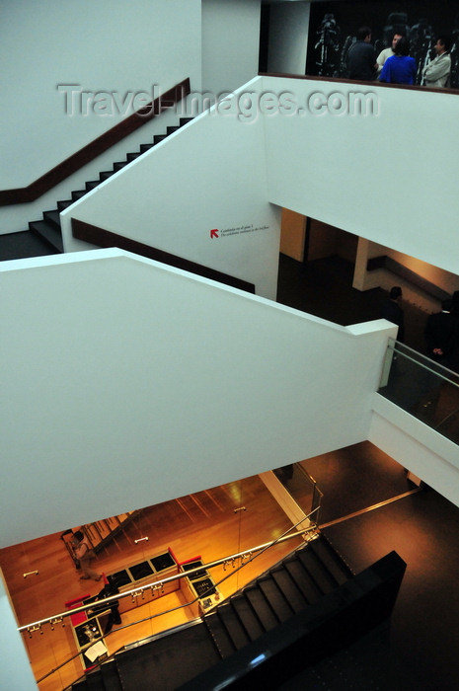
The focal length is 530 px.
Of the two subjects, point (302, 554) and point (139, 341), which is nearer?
point (139, 341)

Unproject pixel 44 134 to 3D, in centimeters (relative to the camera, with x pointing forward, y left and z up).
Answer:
(757, 265, 303)

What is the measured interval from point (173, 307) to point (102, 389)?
936 millimetres

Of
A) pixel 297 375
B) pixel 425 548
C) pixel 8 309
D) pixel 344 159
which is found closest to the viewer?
pixel 8 309

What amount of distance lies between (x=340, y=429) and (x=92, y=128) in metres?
5.66

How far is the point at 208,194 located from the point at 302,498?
533cm

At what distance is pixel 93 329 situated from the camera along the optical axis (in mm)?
4238

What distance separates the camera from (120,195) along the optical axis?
22.1ft

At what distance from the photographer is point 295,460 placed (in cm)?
619

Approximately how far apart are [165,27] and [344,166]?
371cm

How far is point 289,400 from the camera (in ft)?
18.6

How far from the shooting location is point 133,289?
13.9ft

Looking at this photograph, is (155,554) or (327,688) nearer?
(327,688)

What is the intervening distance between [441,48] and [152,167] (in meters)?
3.68

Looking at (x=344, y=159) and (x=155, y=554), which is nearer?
(x=344, y=159)

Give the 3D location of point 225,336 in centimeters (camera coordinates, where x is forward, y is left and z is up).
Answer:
(486, 4, 9)

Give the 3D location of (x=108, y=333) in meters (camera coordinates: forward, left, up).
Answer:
(4.31, 0.99, 0.10)

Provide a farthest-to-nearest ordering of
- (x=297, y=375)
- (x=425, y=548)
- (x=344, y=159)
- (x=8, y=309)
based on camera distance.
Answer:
(x=425, y=548) → (x=344, y=159) → (x=297, y=375) → (x=8, y=309)

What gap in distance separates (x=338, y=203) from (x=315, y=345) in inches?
95.7

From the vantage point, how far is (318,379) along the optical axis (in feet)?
18.9

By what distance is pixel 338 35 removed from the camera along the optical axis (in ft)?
32.4

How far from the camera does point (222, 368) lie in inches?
198

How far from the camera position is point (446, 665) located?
6.71m
